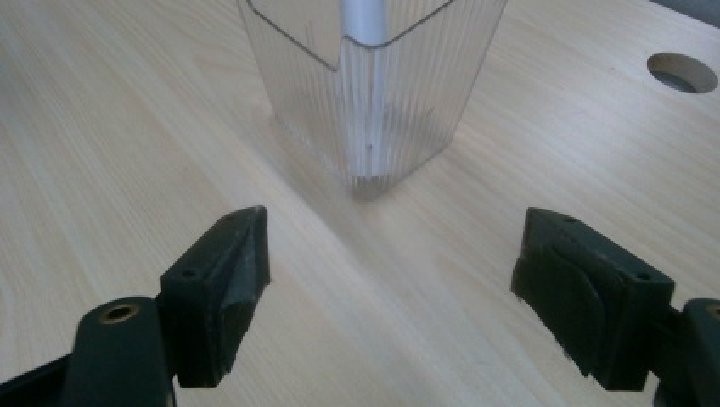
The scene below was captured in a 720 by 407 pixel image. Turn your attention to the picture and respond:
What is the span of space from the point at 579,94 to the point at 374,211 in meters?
0.183

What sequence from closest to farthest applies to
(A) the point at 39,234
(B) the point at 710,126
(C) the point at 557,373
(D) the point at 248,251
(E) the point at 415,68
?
(D) the point at 248,251
(E) the point at 415,68
(C) the point at 557,373
(A) the point at 39,234
(B) the point at 710,126

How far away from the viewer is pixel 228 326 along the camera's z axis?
7.3 cm

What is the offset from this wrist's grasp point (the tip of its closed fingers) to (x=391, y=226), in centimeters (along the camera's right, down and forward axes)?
(0.9, 0.7, 9.7)

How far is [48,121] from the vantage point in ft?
0.831

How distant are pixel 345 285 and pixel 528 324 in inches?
3.65

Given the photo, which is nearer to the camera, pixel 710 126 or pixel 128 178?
pixel 128 178

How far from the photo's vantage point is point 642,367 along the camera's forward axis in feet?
0.226

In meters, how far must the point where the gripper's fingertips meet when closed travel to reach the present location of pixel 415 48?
0.070

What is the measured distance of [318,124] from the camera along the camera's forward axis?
19.6 centimetres

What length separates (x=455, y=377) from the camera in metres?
0.168

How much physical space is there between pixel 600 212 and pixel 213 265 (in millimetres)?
223

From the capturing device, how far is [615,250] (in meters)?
0.074

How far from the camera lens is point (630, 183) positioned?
0.742 feet

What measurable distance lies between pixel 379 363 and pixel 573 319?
0.365 ft

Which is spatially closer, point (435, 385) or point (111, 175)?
point (435, 385)

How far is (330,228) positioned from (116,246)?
118 mm

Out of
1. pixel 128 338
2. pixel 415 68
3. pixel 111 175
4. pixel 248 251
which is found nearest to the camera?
pixel 128 338

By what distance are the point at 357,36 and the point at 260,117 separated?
0.100 meters

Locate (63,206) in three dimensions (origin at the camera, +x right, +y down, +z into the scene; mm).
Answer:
(-174, 2, 216)

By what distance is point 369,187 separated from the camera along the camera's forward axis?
208 millimetres

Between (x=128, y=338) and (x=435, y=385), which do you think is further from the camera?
(x=435, y=385)

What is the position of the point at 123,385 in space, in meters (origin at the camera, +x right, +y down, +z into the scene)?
(-0.031, 0.024, 0.049)

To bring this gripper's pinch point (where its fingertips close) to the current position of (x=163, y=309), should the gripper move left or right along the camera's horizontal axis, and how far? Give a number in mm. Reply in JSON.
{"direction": "left", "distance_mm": 44}

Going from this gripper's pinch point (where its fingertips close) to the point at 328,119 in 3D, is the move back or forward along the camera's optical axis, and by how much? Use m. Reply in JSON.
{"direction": "forward", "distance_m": 0.069}

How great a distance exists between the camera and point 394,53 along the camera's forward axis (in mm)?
131

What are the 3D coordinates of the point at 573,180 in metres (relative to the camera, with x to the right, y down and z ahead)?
(0.132, -0.014, 0.227)
